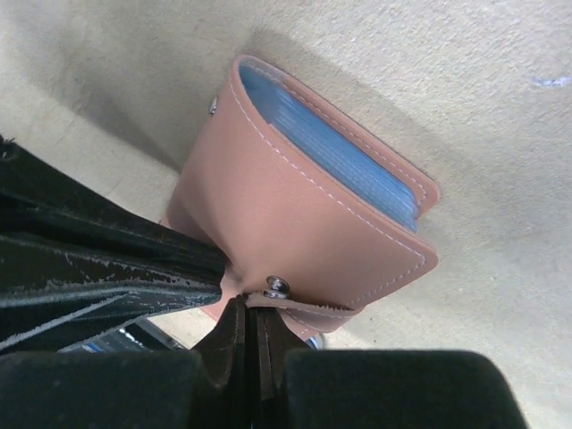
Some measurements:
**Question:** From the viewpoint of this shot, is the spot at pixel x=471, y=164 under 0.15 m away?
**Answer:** yes

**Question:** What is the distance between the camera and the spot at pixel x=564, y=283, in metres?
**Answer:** 0.122 m

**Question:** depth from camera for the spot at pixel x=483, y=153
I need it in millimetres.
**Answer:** 108 mm

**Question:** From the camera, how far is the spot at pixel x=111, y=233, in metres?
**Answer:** 0.102 m

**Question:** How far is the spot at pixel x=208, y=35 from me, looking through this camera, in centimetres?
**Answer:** 11.6 cm

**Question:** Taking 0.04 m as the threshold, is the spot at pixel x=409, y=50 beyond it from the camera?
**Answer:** yes

